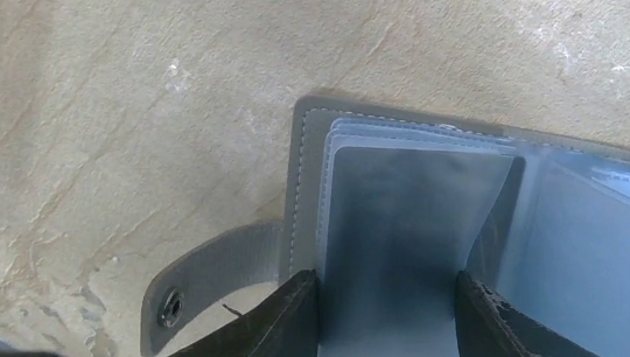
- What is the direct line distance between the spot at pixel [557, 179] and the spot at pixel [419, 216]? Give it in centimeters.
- 4.1 cm.
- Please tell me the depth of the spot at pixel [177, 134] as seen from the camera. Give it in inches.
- 6.3 in.
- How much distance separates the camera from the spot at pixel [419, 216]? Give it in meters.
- 0.137 m.
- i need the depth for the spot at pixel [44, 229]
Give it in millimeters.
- 184 mm.
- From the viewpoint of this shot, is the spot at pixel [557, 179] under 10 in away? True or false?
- True.
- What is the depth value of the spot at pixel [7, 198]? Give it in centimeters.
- 18.4 cm.
